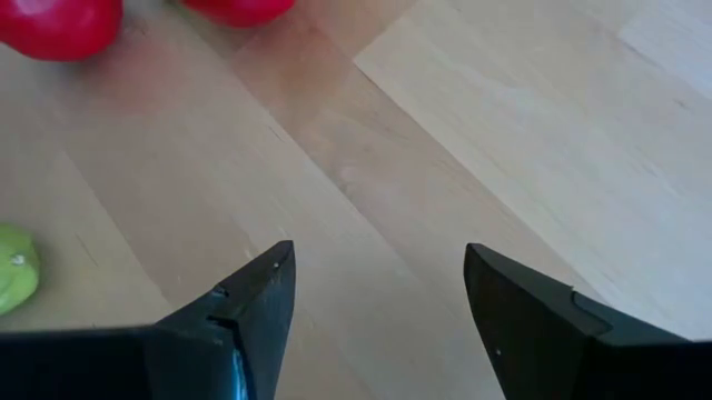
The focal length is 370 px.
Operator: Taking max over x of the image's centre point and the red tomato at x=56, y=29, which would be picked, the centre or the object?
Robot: the centre
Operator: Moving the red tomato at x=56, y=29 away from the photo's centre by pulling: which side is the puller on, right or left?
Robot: left
